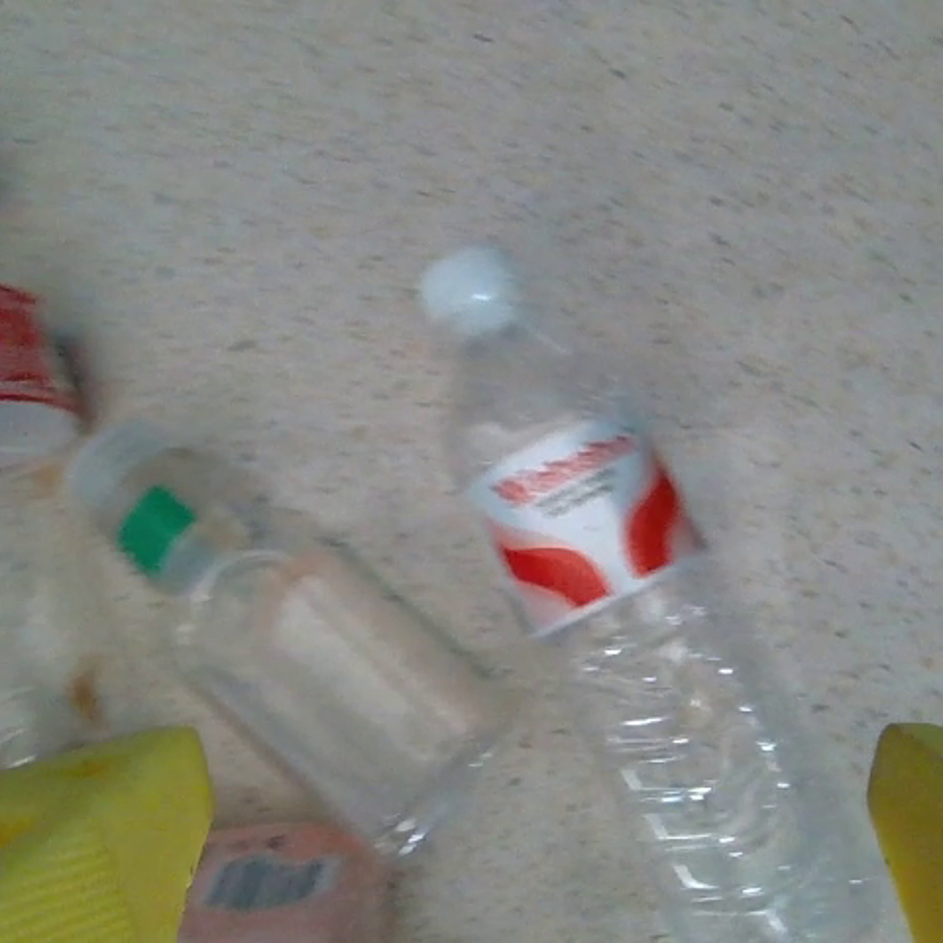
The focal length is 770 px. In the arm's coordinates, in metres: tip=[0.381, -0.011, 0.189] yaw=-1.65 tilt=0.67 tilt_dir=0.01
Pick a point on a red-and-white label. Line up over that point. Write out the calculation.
Red-and-white label: pixel (610, 568)
Going straight down, the gripper lands at: (569, 692)
Error right in the picture ≈ 0.012 m
Error up in the picture ≈ 0.034 m
Picture right, in the arm's axes = (cos(yaw), sin(yaw)) = (cos(-1.65), sin(-1.65)) = (-0.079, -0.997)
Picture up, in the arm's axes = (-sin(yaw), cos(yaw)) = (0.997, -0.079)
Move = error right · picture right + error up · picture up = 0.012 · (-0.079, -0.997) + 0.034 · (0.997, -0.079) = (0.033, -0.015) m
Target = tip + move = (0.381, -0.011) + (0.033, -0.015) = (0.414, -0.026) m
Distance to move = √(0.033² + (-0.015)²) = 0.036 m
Lined up already (within 0.02 m)? 0.036 ≥ 0.02, so no
